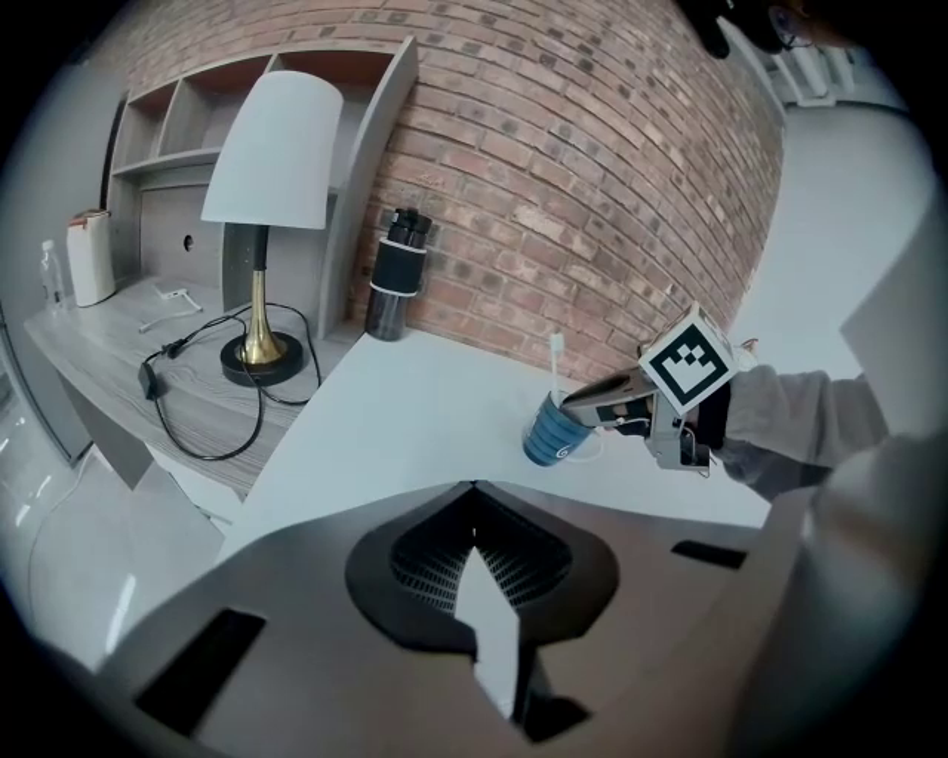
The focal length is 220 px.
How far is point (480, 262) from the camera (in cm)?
48.0
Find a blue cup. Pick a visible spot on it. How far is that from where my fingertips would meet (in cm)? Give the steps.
Where the fingertips would meet: at (487, 479), depth ≈ 11.0 cm
Blue cup: at (554, 435), depth ≈ 26.4 cm
Ahead = object depth - fingertip depth = 26.4 - 11.0 = 15.4 cm
Right of the fingertips ≈ 9.4 cm
Down from the fingertips ≈ 2.0 cm
Total distance = sqrt(ahead^2 + right^2 + down^2) = sqrt(15.4^2 + 9.4^2 + 2.0^2) = 18.2 cm
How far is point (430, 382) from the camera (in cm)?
37.9
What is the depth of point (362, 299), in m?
0.49
